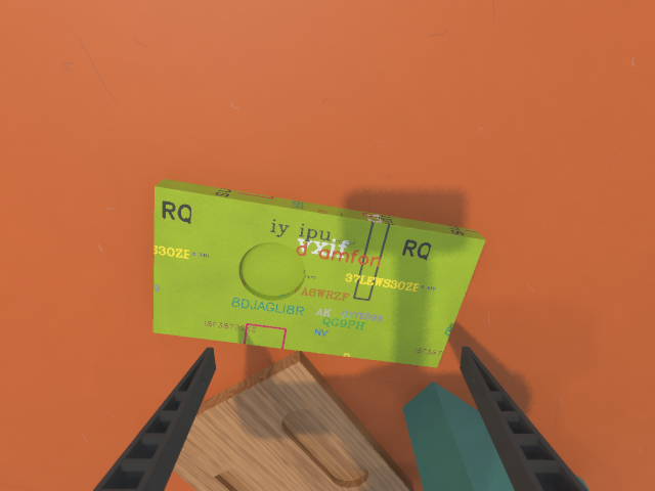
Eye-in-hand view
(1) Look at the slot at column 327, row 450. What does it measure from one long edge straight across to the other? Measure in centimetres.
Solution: 2.3
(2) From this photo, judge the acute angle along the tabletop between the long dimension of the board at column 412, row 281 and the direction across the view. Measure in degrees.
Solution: 11
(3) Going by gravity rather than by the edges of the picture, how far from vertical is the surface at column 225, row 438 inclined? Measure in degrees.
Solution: 90
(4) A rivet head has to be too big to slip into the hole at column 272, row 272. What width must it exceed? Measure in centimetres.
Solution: 3.0
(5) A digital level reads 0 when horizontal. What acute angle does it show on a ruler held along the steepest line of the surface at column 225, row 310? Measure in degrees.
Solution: 0
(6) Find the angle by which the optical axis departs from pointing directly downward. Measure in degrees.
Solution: 25
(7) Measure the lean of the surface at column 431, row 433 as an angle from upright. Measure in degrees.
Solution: 0
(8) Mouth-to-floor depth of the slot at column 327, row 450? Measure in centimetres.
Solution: 0.5
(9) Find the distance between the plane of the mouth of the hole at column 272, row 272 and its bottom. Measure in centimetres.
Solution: 0.4
